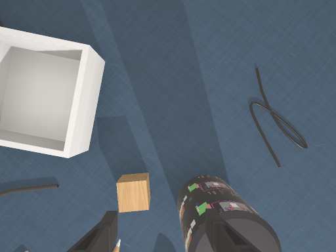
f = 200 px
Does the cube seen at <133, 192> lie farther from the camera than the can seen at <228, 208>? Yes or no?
Yes

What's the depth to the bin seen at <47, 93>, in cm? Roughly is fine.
25

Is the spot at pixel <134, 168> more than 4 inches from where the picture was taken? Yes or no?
Yes

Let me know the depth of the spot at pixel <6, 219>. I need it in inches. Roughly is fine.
10

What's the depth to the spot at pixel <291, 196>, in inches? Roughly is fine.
10

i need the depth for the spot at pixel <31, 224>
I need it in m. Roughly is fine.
0.25

